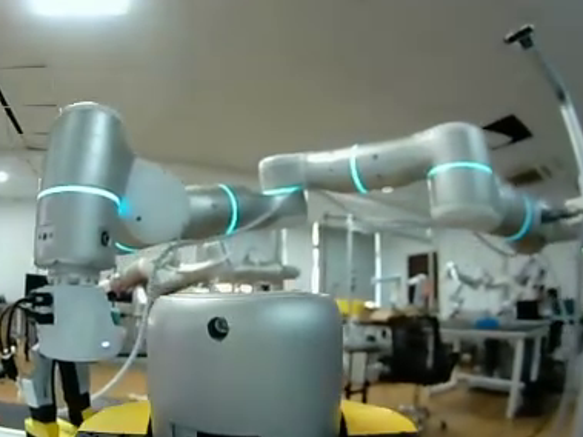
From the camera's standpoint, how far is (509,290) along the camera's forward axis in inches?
120.12

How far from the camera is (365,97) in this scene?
103.66 inches

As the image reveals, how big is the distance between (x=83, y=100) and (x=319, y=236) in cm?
385.2

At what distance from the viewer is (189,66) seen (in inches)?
86.46

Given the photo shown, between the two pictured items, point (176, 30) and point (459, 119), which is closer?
point (176, 30)

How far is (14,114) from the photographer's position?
221.1 centimetres

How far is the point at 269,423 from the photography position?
6.1 cm

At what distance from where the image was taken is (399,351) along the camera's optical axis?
2289 millimetres

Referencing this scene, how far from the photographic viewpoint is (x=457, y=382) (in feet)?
10.24

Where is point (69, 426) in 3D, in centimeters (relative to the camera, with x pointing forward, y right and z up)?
(26.3, -26.3, -24.4)

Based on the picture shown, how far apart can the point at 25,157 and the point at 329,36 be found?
3.57m

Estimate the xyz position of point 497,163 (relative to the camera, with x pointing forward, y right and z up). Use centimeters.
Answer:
(349.5, 260.6, 76.9)

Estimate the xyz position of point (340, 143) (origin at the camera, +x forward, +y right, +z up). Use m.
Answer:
(3.469, 0.542, 0.816)

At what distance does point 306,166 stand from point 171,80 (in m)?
2.15

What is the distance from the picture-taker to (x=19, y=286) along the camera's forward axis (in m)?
3.27

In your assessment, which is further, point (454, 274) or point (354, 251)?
point (354, 251)

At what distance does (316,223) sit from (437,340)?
10.870 ft

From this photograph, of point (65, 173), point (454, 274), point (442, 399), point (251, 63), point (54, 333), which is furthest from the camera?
point (454, 274)

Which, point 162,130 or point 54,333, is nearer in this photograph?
point 54,333

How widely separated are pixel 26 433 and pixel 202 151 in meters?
3.59

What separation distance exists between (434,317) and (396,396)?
4.316 feet

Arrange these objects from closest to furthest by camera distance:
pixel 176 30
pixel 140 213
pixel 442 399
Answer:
pixel 140 213, pixel 176 30, pixel 442 399

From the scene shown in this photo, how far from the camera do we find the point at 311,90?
100.95 inches
